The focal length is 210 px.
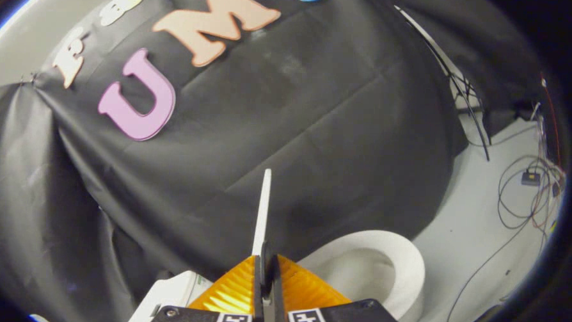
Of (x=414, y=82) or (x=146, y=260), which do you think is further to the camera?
(x=414, y=82)

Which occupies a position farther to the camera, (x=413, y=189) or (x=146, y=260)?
(x=413, y=189)

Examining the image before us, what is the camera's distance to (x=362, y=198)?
647 millimetres

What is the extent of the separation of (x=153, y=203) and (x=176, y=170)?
17.2 centimetres

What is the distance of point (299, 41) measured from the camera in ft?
1.798

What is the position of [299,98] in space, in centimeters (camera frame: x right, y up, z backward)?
(4.1, 21.0, -57.9)

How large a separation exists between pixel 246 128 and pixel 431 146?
68.1 cm

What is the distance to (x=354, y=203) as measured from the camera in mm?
648

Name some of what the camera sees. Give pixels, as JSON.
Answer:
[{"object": "white toilet bowl", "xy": [395, 262]}]

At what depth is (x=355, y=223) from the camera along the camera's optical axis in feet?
2.172

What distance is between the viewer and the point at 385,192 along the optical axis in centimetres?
65.1

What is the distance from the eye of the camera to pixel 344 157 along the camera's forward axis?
2.025ft

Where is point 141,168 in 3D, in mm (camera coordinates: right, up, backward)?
(-489, -28, -574)

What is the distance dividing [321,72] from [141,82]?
1.976ft

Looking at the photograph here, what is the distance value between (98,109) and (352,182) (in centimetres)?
99.2

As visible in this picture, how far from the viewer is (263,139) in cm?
59.2

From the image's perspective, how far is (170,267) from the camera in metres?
0.516

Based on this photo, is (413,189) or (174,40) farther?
(413,189)
